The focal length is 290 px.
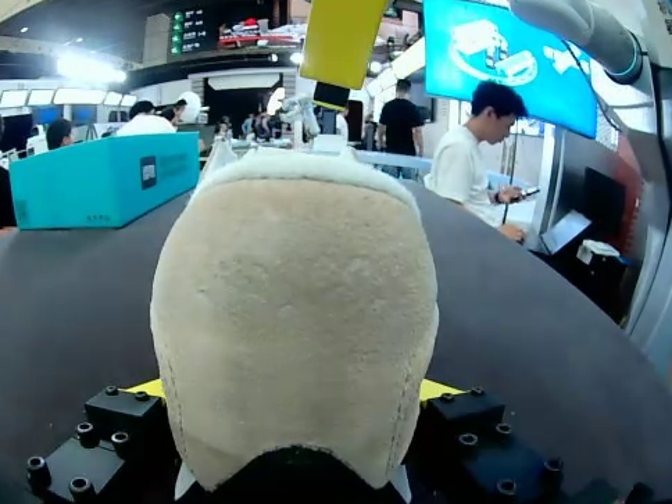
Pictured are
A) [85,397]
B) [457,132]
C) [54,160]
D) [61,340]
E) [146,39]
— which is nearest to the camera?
[85,397]

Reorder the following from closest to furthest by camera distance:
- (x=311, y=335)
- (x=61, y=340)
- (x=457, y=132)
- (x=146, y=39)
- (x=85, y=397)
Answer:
(x=311, y=335) → (x=85, y=397) → (x=61, y=340) → (x=457, y=132) → (x=146, y=39)

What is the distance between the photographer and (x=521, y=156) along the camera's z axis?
2458 millimetres

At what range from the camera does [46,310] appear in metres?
0.155

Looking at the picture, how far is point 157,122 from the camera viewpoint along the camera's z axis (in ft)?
4.181

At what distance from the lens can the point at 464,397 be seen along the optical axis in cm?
7.5

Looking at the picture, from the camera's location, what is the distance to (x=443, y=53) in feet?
4.007

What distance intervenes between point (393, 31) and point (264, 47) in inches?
101.93

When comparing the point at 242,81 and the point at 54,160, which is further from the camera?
the point at 242,81

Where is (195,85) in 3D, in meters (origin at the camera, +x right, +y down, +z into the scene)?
(-2.768, -3.504, 4.845)

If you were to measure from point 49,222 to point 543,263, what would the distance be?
2.684 feet

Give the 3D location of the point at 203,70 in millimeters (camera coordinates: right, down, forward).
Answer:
(-2582, -3823, 4770)

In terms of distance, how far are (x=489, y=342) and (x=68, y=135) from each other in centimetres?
225.0

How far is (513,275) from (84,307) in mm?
453

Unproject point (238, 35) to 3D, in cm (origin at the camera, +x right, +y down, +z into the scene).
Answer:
(-171.9, -426.0, 433.9)

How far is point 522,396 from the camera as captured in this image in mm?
144

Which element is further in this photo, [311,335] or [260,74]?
[260,74]

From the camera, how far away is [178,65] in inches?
178.62

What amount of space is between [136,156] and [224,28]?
598.6 cm

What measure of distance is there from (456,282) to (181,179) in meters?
0.565

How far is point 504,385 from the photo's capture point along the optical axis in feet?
0.504

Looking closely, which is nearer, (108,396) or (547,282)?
(108,396)

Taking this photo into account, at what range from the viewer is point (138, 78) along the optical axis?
4.394 m
